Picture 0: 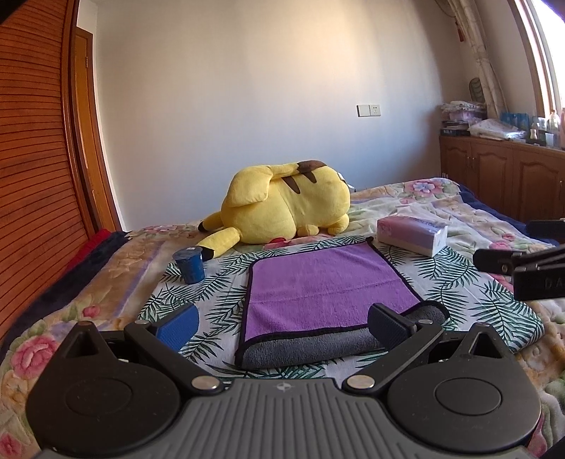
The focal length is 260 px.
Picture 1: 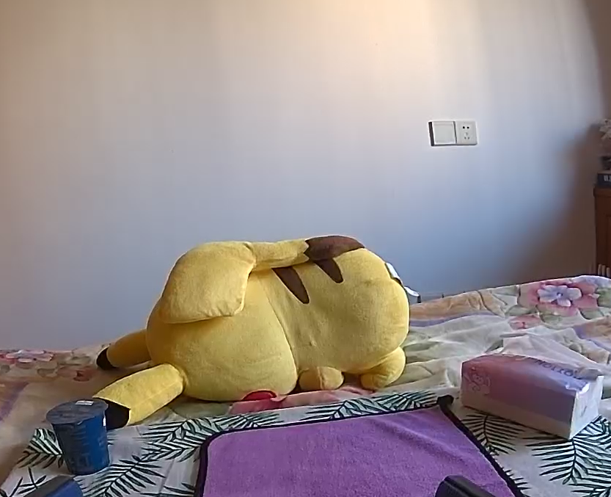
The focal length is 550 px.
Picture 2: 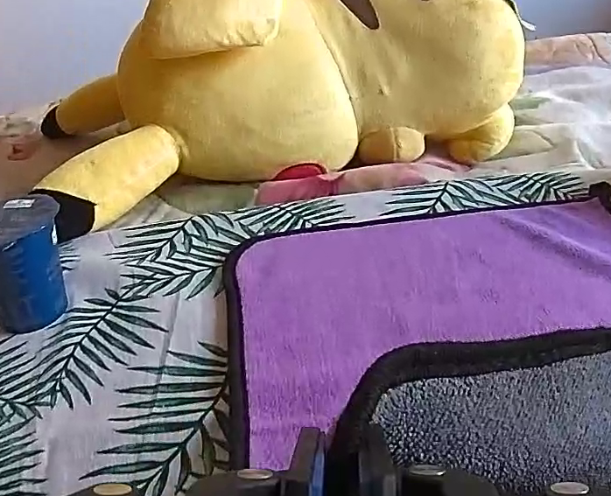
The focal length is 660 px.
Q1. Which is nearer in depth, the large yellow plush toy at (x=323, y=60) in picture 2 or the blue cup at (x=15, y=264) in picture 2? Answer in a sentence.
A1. The nearer one is the blue cup.

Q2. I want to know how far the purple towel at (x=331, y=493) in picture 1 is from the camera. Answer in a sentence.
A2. Its depth is about 17.3 inches.

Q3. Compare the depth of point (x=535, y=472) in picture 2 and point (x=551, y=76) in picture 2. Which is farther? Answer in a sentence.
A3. Point (x=551, y=76) in picture 2, it's more distant.

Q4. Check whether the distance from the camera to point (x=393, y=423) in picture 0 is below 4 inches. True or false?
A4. true

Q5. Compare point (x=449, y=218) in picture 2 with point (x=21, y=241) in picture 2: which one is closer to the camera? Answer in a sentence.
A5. Point (x=21, y=241) in picture 2 is nearer.

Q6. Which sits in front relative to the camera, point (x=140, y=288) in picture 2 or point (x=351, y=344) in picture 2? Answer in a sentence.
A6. Point (x=351, y=344) in picture 2 sits closer.

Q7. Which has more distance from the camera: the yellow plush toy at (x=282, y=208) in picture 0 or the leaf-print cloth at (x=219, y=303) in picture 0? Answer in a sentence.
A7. I think the yellow plush toy.

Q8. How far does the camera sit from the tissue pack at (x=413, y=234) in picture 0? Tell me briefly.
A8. About 20.2 inches from the camera.

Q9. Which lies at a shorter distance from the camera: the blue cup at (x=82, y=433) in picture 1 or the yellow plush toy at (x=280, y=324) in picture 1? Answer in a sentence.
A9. The blue cup is closer.

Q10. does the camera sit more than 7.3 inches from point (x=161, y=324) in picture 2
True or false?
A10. true

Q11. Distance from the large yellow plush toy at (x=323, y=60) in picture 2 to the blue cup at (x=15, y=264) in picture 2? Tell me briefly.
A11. About 12.3 inches apart.

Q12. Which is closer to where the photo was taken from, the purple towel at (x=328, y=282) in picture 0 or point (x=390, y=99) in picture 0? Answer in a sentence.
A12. It looks like the purple towel at (x=328, y=282) in picture 0 is nearer.

